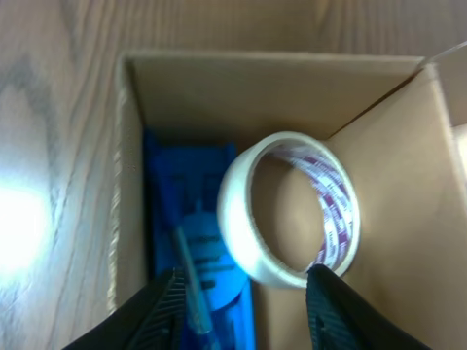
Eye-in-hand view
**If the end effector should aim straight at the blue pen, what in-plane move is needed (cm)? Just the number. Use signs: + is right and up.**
[-4.8, 0.3]

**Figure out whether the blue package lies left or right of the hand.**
left

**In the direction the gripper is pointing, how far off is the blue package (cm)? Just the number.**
11.2

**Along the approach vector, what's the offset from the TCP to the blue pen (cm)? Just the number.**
8.8

